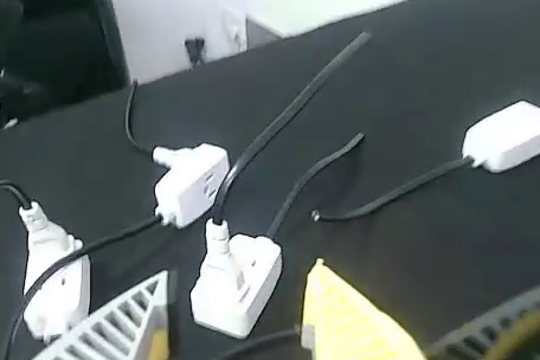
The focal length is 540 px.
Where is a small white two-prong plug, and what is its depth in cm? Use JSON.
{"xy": [239, 271], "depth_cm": 25.0}
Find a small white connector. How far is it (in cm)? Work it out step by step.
Location: (187, 188)
Opposite edges: (190, 149), (193, 221)
Apparent span = sqrt((193 - 190)**2 + (221 - 149)**2) = 72 px
Real span ~ 4.5 cm
Distance from the camera = focal length * real span / apparent span = 540 * 4.5 / 72 = 33.8 cm
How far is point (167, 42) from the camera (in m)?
1.57
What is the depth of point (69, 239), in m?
0.29
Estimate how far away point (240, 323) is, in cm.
24.7
